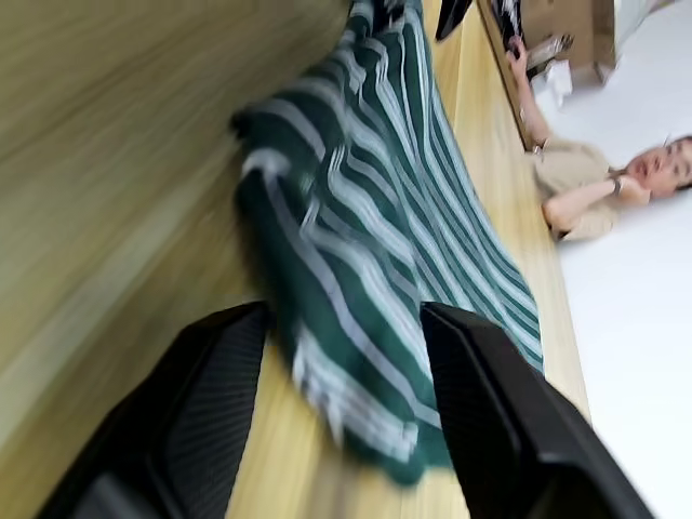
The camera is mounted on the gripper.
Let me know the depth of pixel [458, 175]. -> Approx. 29.0 cm.
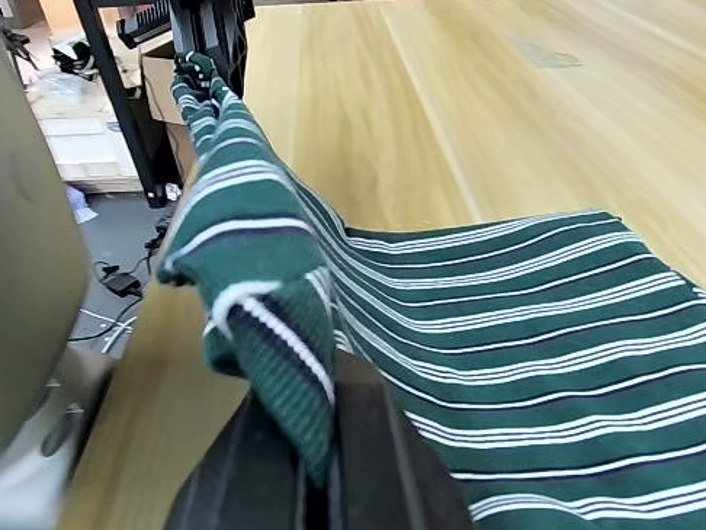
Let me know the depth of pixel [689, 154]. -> Approx. 38.4 cm.
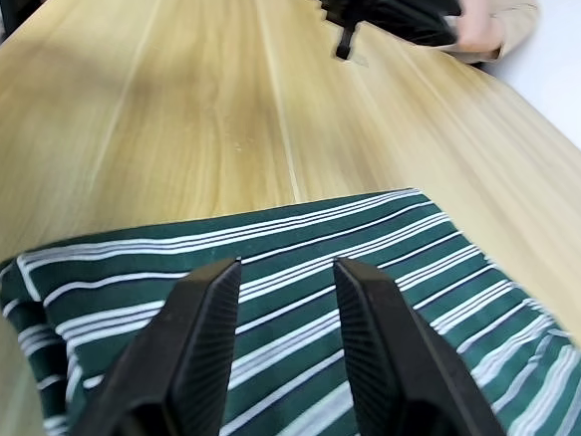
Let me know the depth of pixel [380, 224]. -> Approx. 25.4 cm.
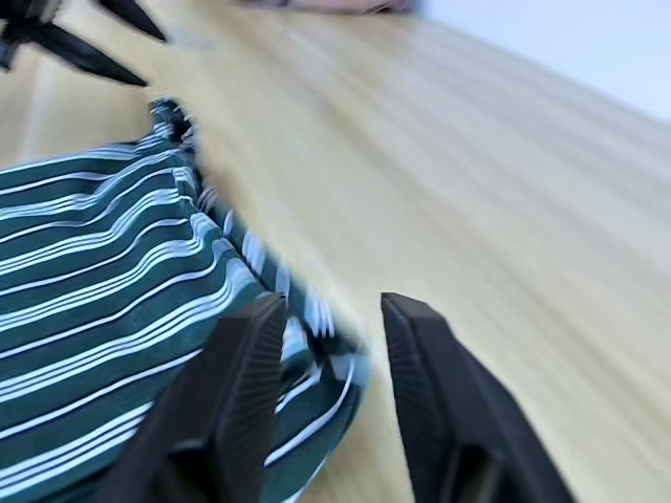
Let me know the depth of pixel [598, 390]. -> Approx. 17.2 cm.
